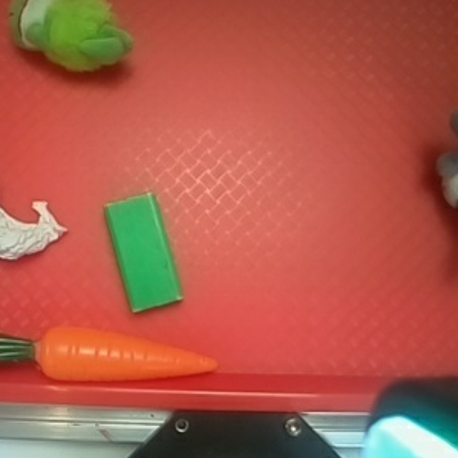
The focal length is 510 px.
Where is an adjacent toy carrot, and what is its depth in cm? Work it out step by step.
Location: (106, 353)
Edge pixels: (97, 331), (97, 382)
Size in the image = 382 - 331 = 51 px
Physical size ~ 2.7 cm
Distance = focal length * physical size / size in the image = 510 * 2.7 / 51 = 27.0 cm
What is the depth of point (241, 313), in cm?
28.4
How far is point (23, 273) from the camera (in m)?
0.28
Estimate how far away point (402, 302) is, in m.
0.29
